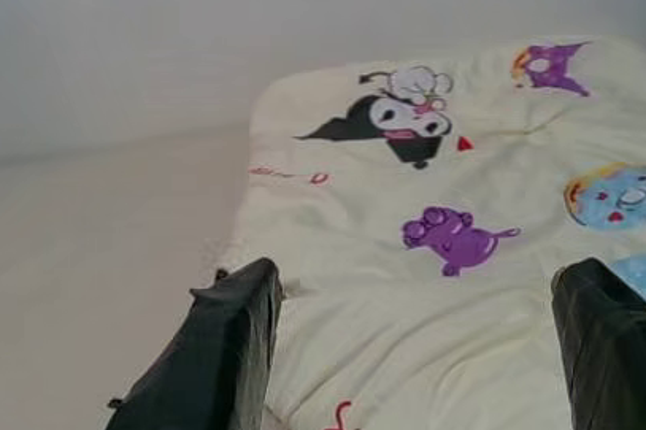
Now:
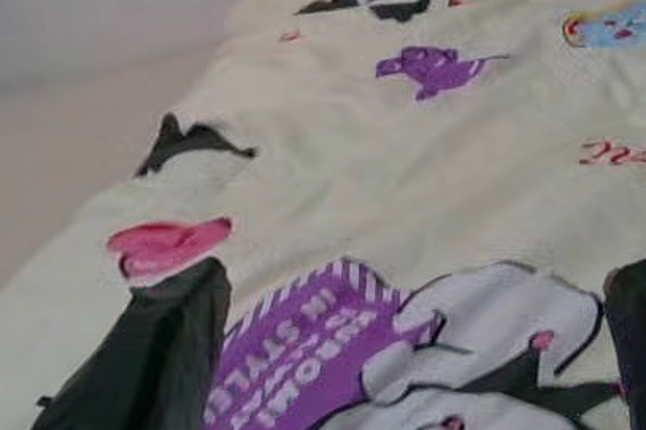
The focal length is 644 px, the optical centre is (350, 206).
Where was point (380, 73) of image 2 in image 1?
[406, 239]
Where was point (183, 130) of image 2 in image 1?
hidden
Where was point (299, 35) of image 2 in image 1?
[327, 177]
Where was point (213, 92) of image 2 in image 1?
[258, 245]
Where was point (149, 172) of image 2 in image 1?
hidden
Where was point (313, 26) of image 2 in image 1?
[337, 160]
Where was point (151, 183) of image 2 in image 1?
hidden
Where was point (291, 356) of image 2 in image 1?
out of view
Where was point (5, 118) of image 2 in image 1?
[36, 211]
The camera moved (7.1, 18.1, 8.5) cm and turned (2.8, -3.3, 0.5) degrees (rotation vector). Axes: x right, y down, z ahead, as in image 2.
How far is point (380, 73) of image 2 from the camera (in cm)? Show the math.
In image 1: (406, 239)
Lens distortion: small
Without the rotation = (406, 239) rotated by (-2.8, 3.3, -0.5) degrees = (444, 270)
Disparity in y = 270 - 73 = 197 px
Pixels from centre = 270 - 206 = 64 px
Depth = (focal length * move down - pixels from centre * move ahead) / disparity = (644 * 18.1 - 64 * 8.5) / 197 = (11656.4 - 544) / 197 = 11112.4 / 197 = 56.4 cm
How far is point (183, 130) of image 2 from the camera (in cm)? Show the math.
In image 1: hidden, so can't triangulate
Depth ~ 54.5 cm
